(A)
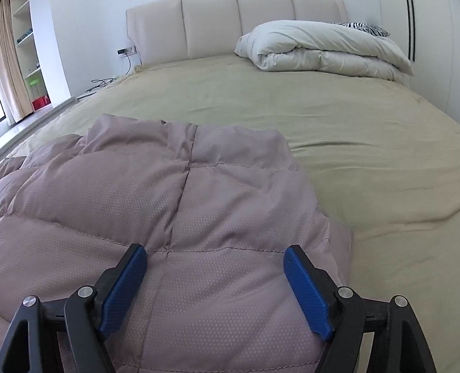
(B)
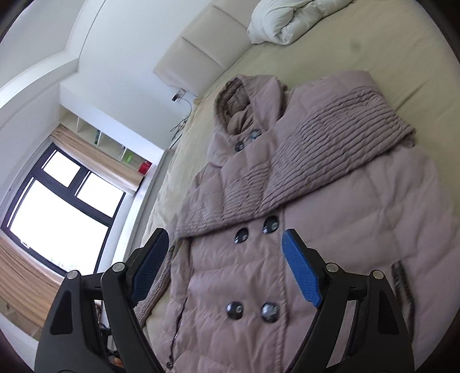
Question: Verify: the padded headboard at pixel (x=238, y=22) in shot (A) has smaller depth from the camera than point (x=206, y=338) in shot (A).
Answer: no

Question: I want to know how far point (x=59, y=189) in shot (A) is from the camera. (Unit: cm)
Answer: 12.0

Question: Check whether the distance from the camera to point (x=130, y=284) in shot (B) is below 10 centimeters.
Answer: yes

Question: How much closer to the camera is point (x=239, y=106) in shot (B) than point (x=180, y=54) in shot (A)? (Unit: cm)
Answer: 96.7

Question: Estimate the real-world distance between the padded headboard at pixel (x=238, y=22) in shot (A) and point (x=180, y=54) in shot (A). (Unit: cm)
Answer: 49.9

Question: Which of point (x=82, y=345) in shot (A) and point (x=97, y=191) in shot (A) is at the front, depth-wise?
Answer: point (x=82, y=345) in shot (A)

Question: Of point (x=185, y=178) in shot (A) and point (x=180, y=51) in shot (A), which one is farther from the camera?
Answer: point (x=180, y=51) in shot (A)

